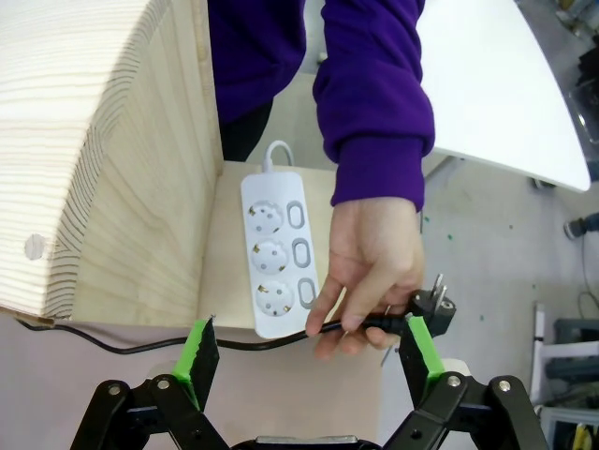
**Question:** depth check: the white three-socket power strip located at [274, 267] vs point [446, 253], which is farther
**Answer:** Point [446, 253]

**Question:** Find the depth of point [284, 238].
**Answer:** Around 35.1cm

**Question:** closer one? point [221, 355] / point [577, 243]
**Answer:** Point [221, 355]

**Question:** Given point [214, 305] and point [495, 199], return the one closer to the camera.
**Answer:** Point [214, 305]

